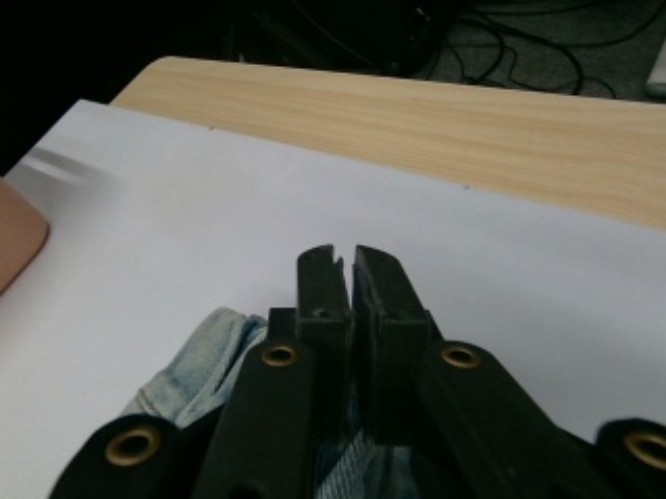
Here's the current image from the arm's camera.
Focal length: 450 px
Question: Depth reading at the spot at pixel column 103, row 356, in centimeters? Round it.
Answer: The spot at pixel column 103, row 356 lies at roughly 25 centimeters from the camera.

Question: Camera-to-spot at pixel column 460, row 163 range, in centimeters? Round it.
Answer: The z-distance from the camera to the spot at pixel column 460, row 163 is 28 centimeters.

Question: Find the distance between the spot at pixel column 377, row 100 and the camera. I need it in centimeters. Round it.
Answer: Along the camera's viewing axis, the spot at pixel column 377, row 100 is 33 centimeters out.

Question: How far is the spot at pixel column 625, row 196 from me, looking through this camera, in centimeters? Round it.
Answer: The spot at pixel column 625, row 196 sits 23 centimeters from the camera.

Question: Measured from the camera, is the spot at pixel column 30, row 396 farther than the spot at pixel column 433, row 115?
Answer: No.

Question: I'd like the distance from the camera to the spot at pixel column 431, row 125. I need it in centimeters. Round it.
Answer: The spot at pixel column 431, row 125 sits 30 centimeters from the camera.

